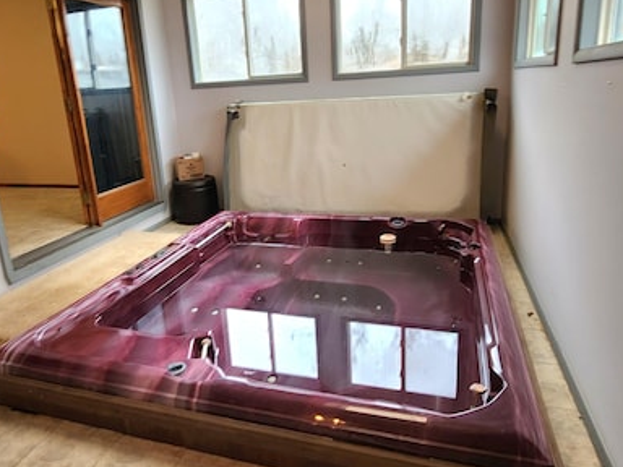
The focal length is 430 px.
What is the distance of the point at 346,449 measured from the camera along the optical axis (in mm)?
1404

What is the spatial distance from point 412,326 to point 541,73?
1560 millimetres

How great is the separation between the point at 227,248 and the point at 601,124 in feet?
8.20

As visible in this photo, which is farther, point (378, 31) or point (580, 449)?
point (378, 31)

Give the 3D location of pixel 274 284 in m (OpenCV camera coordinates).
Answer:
(-0.24, 0.31, 2.82)

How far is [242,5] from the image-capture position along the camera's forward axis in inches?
149

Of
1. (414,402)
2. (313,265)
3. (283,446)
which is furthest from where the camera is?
(313,265)

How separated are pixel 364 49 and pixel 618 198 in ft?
9.16

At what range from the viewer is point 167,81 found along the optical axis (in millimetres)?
4098

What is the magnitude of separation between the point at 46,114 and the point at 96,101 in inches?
80.4

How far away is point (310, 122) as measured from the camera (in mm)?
3637

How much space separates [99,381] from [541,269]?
2154 mm

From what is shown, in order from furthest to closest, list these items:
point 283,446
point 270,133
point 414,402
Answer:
1. point 270,133
2. point 414,402
3. point 283,446

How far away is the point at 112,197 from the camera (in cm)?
366

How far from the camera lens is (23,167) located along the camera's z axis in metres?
5.35

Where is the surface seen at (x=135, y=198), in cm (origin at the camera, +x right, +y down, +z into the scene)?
(-166, -35, 396)

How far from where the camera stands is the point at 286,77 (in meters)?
3.85

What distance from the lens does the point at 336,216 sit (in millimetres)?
3312

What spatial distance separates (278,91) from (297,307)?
2.21 m

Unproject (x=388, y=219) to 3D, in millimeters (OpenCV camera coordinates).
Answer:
(550, -120, 3156)

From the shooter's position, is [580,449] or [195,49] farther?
[195,49]

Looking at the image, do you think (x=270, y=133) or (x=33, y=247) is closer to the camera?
(x=33, y=247)

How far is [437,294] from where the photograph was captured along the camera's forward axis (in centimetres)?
263
